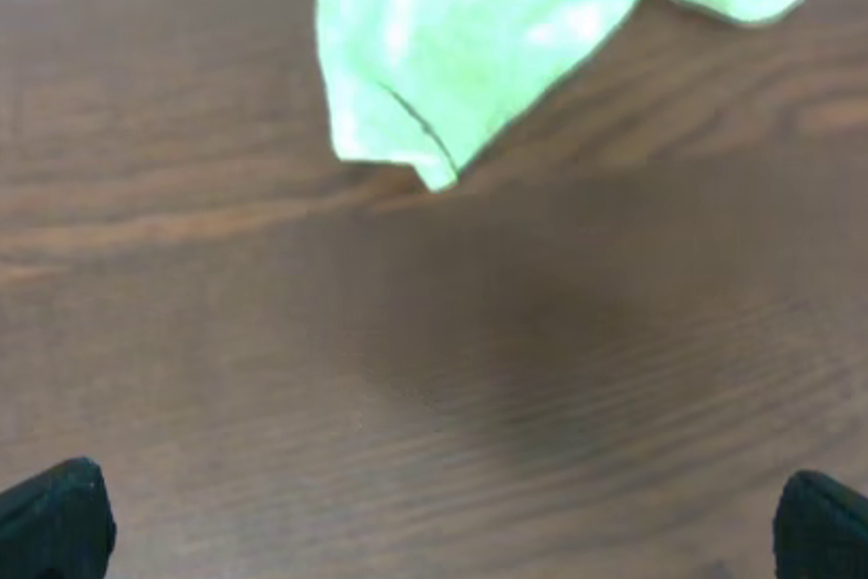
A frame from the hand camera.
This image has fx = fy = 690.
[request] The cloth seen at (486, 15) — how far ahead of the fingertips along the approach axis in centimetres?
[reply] 28.1 cm
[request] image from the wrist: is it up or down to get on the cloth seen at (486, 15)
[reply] up
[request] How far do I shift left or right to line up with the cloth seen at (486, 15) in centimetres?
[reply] right 2.2 cm
